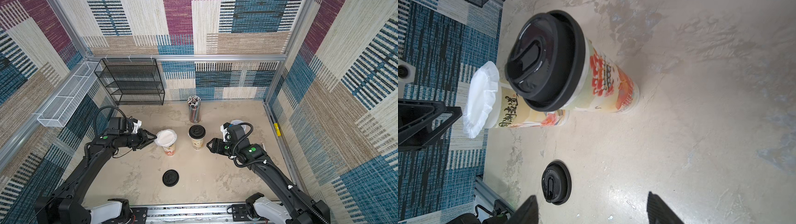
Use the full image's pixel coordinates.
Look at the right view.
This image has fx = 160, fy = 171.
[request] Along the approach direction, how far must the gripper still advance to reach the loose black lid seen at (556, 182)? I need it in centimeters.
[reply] 18.7cm
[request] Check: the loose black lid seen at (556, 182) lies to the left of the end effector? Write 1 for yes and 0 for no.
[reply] 1
